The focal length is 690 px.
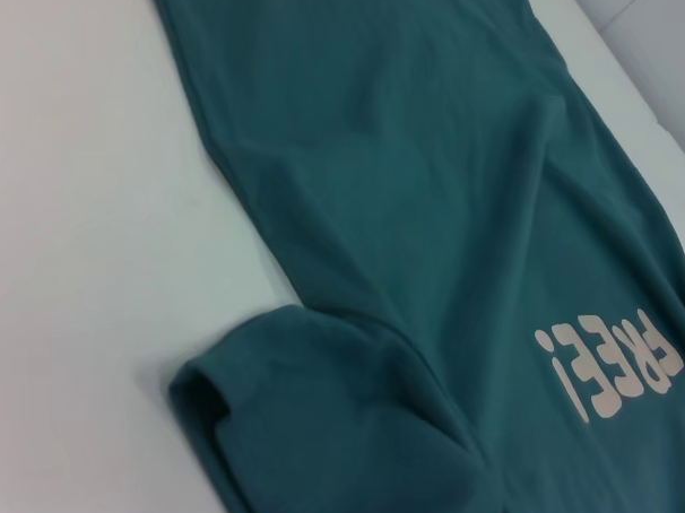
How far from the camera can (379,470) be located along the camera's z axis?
0.784 feet

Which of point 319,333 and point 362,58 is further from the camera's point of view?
point 362,58

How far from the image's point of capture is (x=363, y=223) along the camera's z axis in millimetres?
319

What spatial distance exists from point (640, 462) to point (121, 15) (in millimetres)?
329

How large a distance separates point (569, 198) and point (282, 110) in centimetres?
26.9

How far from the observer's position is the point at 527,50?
2.198 ft

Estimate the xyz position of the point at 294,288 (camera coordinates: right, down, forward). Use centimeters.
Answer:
(-1.9, 1.3, 26.7)

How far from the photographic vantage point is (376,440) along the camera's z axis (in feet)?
0.806

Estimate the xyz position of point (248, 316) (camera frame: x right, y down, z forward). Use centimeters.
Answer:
(-3.3, 2.1, 24.3)

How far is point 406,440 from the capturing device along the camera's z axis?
25.0 centimetres

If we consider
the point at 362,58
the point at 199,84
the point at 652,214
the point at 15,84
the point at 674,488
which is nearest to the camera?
the point at 15,84

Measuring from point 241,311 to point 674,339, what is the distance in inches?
14.59

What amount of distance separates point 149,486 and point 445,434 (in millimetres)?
115

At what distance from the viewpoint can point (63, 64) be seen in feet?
0.839

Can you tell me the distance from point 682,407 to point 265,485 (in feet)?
1.081

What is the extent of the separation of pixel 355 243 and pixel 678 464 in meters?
0.230

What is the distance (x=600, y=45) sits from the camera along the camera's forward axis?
3.165 ft

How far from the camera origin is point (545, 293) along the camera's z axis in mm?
405

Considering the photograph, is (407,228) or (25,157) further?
(407,228)

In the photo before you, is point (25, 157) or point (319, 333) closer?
point (25, 157)

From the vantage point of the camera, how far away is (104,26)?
28.4cm

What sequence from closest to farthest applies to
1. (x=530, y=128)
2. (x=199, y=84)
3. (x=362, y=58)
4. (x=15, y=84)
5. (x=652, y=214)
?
(x=15, y=84) → (x=199, y=84) → (x=362, y=58) → (x=530, y=128) → (x=652, y=214)

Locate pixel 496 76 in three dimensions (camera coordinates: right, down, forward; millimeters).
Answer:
(126, -148, 569)
